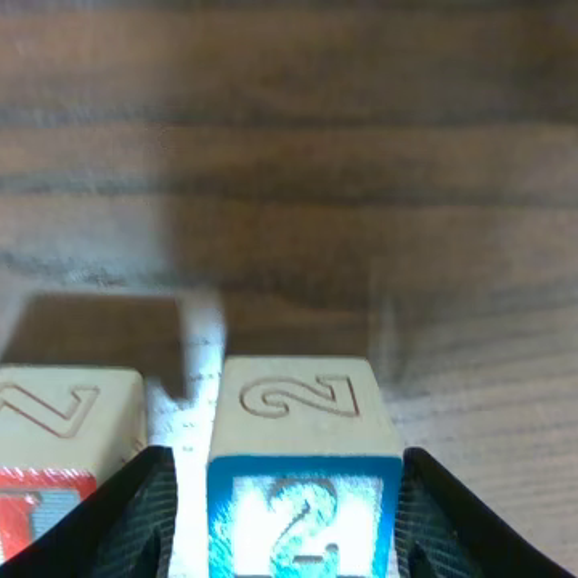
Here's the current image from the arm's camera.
To move the block near 305,443 onto the spot of the cube near 42,434 by the shortest path, which way does it go in the image, right or left? left
Which way, leftward or rightward in the camera's view, must the cube near 42,434 be slid to knock into the block near 305,443? rightward
